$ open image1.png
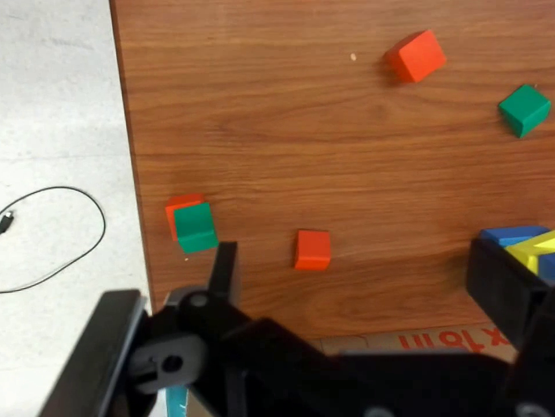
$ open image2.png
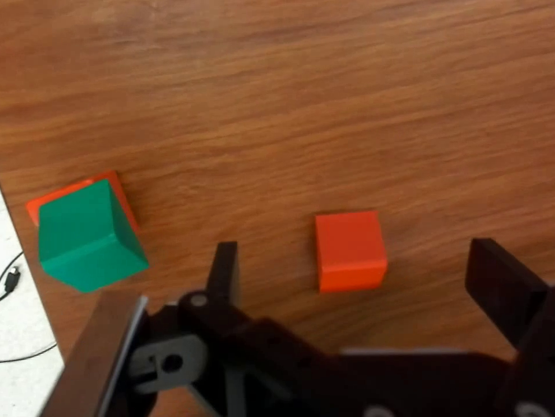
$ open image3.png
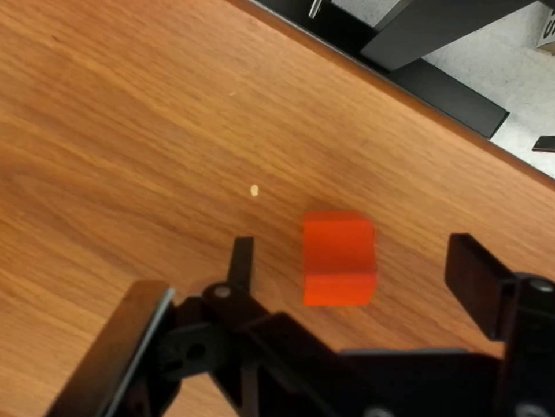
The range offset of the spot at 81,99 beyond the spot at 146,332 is 113 millimetres.
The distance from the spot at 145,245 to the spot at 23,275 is 65 millimetres.
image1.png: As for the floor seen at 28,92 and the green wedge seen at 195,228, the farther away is the floor.
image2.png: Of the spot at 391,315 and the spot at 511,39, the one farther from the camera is the spot at 391,315.
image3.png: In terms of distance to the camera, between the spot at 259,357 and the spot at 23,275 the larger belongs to the spot at 23,275.
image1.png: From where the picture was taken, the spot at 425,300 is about 424 millimetres away.
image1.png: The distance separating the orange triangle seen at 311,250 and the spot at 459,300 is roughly 169 millimetres.
